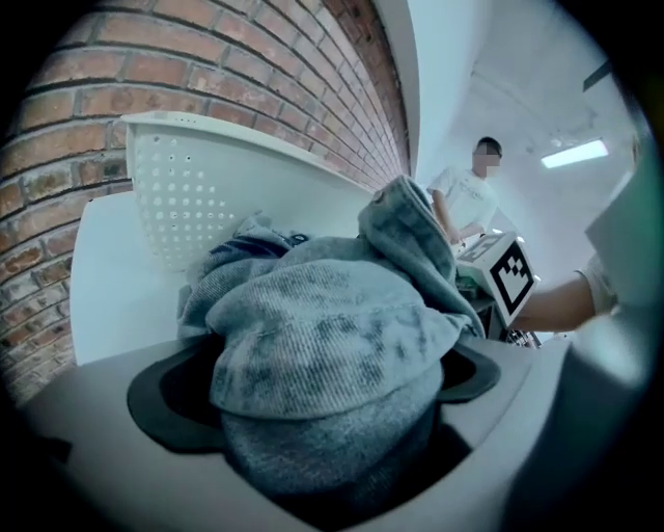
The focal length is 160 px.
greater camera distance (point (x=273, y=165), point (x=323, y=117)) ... point (x=323, y=117)
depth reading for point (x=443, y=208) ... 794 millimetres
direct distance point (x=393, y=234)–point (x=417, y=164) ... 2139 millimetres
